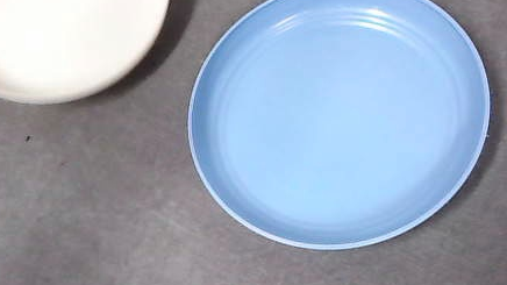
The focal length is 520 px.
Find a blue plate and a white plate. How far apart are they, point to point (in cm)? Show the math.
Blue plate: pixel (340, 108), depth ≈ 37.3 cm
White plate: pixel (49, 5), depth ≈ 47.0 cm
Gap in the image plane ≈ 26.3 cm
Depth gap = 47.0 − 37.3 = 9.7 cm
Total distance = √(gap in the image plane² + depth gap²) = √(26.3² + 9.7²) = 28.0 cm
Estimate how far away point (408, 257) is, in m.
0.334
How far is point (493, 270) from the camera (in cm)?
31.9
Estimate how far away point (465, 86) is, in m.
0.346
